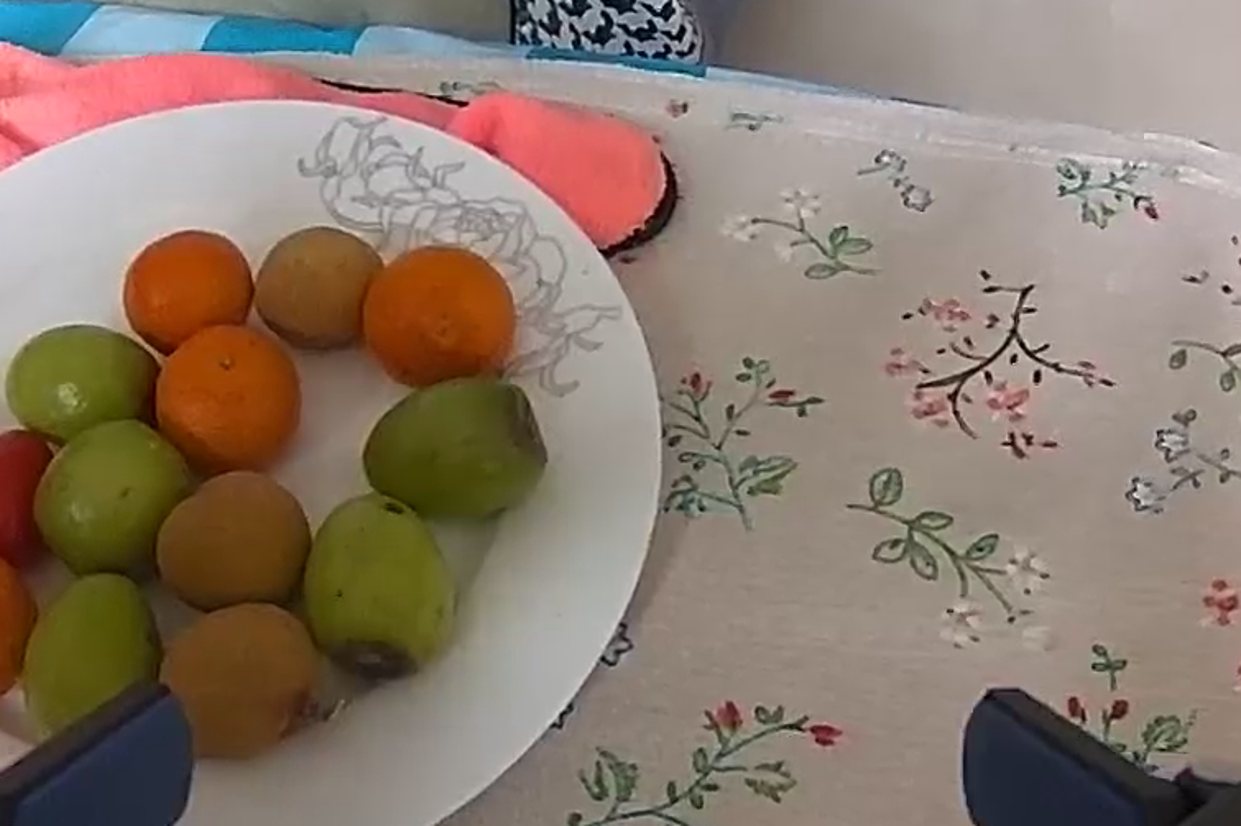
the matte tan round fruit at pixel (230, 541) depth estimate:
9 in
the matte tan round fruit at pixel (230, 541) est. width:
1 in
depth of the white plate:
11 in
